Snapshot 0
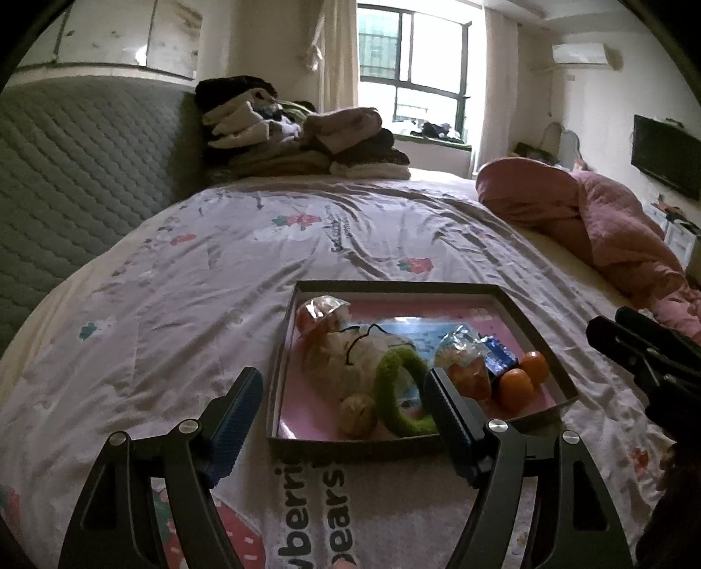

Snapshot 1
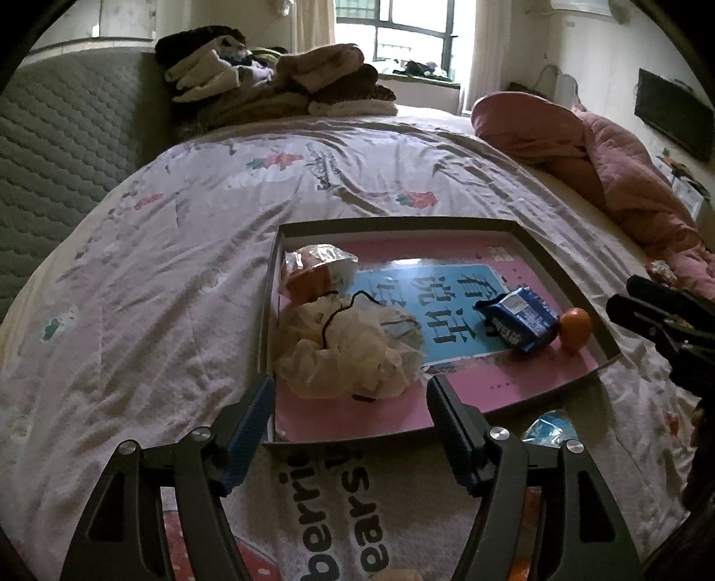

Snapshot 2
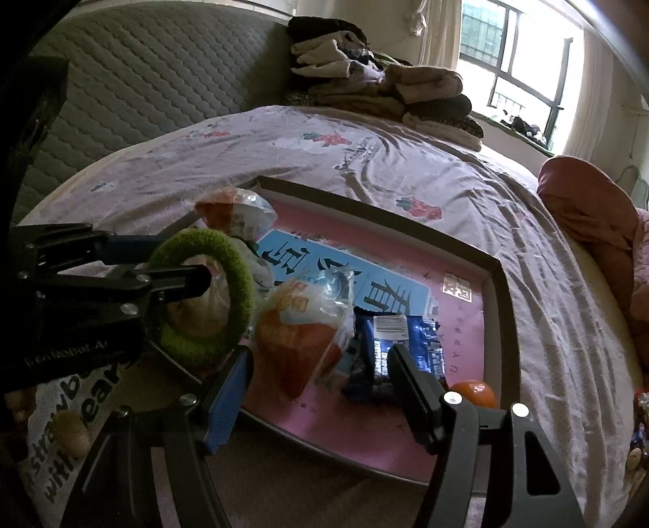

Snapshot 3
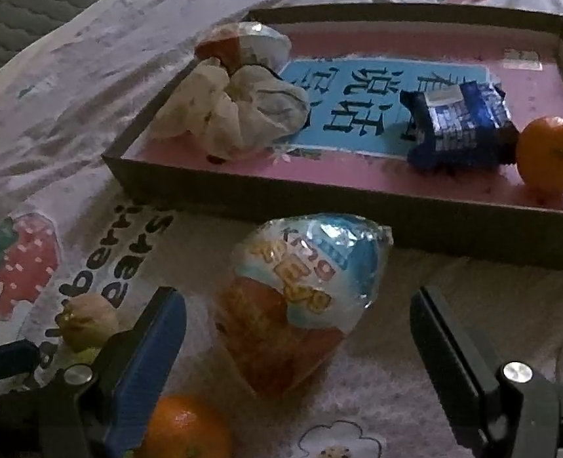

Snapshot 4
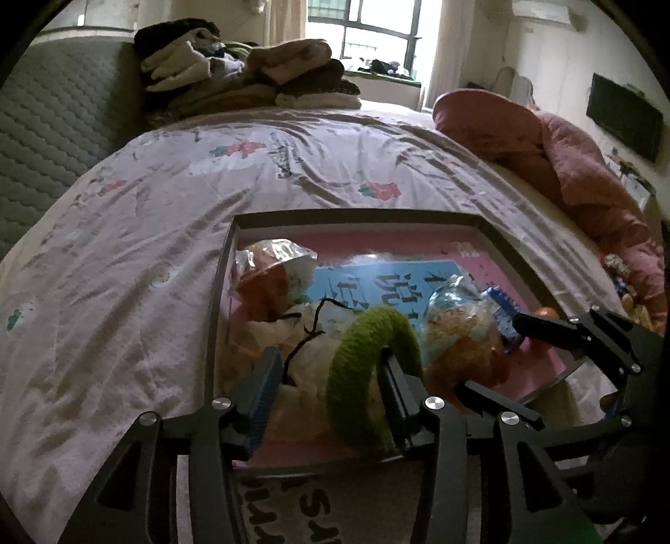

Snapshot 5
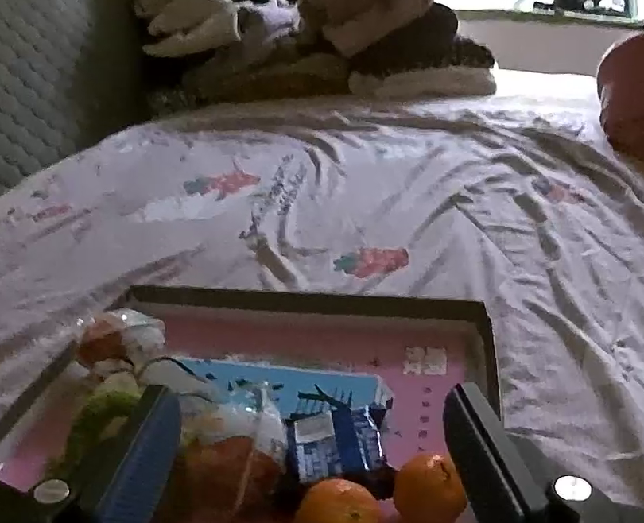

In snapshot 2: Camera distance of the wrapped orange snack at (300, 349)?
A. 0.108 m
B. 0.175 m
A. 0.108 m
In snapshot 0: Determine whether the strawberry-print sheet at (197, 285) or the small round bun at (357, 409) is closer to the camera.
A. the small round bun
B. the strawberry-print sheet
A. the small round bun
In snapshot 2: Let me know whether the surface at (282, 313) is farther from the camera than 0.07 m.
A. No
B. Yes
B. Yes
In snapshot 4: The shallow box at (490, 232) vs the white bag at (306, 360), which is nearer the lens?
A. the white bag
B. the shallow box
A. the white bag
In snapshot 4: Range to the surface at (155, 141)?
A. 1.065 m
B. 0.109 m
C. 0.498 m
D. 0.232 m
C. 0.498 m
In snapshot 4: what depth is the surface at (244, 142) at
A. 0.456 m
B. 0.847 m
A. 0.456 m
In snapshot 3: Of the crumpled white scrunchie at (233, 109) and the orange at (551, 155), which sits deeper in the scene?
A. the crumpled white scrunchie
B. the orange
A. the crumpled white scrunchie
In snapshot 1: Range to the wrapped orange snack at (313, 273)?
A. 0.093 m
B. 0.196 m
B. 0.196 m
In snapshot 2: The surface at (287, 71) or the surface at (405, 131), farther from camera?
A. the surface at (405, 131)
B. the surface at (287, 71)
B. the surface at (287, 71)
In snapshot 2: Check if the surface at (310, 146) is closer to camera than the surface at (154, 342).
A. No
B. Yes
A. No
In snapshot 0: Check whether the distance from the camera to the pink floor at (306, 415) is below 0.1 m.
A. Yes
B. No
B. No
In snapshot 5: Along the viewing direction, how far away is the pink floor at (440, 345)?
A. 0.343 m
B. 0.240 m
A. 0.343 m
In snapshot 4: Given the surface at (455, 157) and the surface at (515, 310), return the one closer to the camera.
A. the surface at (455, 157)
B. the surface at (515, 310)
B. the surface at (515, 310)
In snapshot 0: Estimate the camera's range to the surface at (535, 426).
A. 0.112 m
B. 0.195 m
B. 0.195 m
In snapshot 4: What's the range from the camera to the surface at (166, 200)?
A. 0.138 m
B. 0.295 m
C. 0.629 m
B. 0.295 m
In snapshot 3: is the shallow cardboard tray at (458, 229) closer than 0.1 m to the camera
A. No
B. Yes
A. No
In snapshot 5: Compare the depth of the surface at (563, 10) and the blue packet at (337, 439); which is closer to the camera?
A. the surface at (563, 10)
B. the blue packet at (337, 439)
B. the blue packet at (337, 439)
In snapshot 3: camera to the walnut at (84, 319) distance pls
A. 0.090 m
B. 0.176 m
B. 0.176 m
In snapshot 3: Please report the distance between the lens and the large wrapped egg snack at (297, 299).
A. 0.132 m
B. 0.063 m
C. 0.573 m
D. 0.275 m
A. 0.132 m
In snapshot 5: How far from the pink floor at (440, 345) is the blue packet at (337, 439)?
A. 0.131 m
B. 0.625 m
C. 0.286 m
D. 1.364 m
A. 0.131 m
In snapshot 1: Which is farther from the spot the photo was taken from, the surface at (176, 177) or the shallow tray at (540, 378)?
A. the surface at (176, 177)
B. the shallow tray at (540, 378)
A. the surface at (176, 177)
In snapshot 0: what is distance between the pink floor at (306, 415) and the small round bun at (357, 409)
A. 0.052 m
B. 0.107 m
A. 0.052 m
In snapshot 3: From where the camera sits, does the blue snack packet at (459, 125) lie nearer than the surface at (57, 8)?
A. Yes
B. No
A. Yes
